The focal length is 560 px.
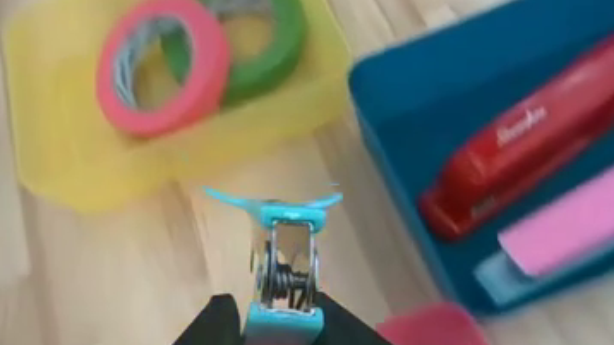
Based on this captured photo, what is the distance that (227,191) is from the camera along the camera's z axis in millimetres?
432

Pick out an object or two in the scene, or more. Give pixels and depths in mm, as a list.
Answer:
- teal staple remover (275,261): 85 mm

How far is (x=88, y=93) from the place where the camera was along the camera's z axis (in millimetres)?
490

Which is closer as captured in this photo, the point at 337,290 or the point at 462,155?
the point at 462,155

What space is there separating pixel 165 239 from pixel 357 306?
6.03 inches

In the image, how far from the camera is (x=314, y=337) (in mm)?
87

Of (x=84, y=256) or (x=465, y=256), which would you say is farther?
(x=84, y=256)

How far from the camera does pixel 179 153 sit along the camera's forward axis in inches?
16.15

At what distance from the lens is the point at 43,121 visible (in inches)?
18.13

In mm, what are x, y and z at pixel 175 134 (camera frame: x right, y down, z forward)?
(-94, -27, 392)

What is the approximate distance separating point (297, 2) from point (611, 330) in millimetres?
323

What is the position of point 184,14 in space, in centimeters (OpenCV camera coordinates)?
(-9.9, -12.5, 44.5)

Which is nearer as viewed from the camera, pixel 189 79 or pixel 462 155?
pixel 462 155

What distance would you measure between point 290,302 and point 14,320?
1.319ft

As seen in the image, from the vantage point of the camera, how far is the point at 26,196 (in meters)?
0.45

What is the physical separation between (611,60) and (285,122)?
0.685ft

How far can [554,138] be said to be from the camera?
36.5 centimetres

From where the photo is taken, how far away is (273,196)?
426 millimetres
